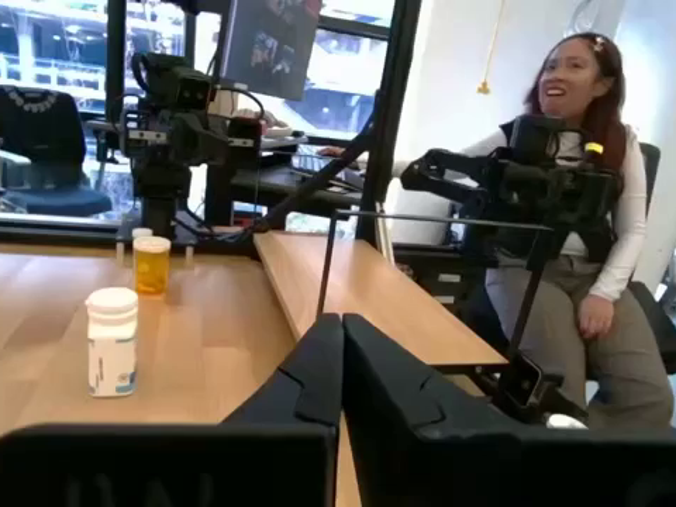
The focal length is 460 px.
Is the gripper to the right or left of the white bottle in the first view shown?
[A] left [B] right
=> B
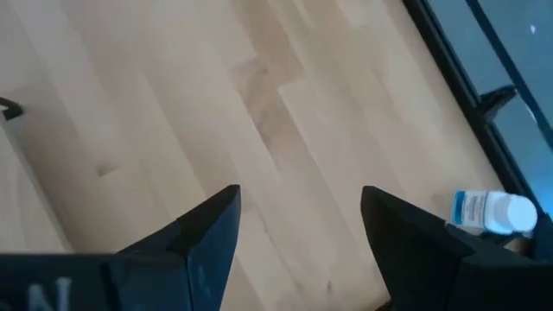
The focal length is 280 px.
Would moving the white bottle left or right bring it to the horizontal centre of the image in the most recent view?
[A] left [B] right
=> A
